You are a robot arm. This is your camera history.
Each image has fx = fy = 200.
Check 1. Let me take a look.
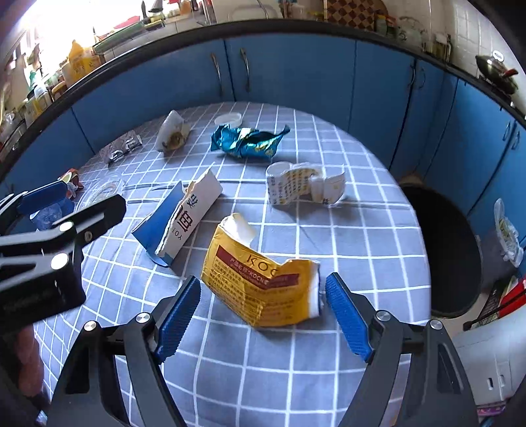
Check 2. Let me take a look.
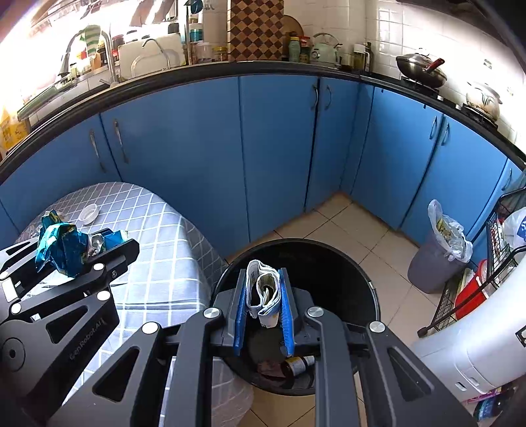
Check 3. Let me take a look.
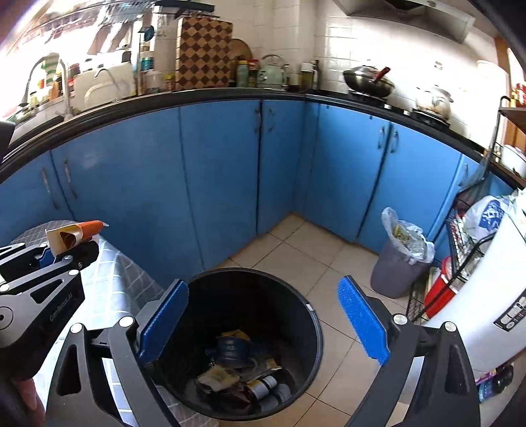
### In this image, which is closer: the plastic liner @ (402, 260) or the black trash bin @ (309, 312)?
the black trash bin

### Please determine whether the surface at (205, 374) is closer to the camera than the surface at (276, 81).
yes

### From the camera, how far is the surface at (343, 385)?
20.6 inches

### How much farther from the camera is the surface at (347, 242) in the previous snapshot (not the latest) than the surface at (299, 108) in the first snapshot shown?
19.9 inches

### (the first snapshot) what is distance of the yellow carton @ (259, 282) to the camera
3.8 inches

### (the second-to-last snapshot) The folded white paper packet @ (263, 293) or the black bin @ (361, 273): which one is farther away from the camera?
the black bin

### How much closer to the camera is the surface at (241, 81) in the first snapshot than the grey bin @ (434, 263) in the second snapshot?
10.0 inches

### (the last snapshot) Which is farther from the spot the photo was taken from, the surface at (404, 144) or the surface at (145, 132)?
the surface at (404, 144)

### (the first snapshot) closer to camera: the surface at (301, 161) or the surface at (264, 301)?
the surface at (264, 301)

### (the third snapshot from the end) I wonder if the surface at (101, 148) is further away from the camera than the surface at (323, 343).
yes

